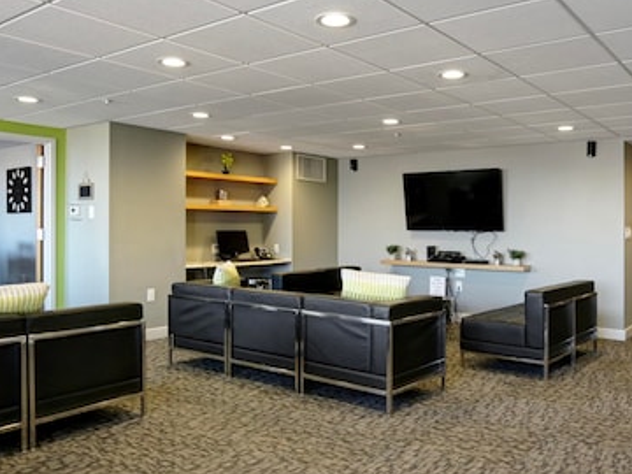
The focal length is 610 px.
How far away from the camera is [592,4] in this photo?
2.88 meters

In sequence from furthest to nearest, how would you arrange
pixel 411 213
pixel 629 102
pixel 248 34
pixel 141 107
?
1. pixel 411 213
2. pixel 141 107
3. pixel 629 102
4. pixel 248 34

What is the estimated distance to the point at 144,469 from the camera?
3.70 metres

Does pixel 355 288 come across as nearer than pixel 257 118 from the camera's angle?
Yes

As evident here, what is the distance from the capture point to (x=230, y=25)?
11.4 ft

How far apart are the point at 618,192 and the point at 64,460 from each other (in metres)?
6.44

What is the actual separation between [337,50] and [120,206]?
419 centimetres

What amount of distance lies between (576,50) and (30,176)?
23.6 ft

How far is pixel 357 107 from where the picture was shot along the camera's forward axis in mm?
5765

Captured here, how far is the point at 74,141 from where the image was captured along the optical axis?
7631mm

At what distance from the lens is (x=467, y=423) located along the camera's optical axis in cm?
428

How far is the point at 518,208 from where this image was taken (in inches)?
319

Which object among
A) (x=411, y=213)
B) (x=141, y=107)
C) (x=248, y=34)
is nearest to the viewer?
(x=248, y=34)

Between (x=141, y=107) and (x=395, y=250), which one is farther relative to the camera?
(x=395, y=250)

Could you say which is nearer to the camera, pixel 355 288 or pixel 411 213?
pixel 355 288

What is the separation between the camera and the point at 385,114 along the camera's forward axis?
6105mm

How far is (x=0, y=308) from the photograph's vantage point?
4088 mm

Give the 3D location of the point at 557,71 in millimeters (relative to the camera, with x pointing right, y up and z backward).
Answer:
(1743, 1199, -4171)

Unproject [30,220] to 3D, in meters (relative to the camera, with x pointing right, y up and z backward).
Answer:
(-3.75, 0.25, -8.63)

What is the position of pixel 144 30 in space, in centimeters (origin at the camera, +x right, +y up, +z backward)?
(-99, 121, -364)

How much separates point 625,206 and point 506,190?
1.60 m

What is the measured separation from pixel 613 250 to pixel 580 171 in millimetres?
1095

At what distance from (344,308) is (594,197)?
171 inches
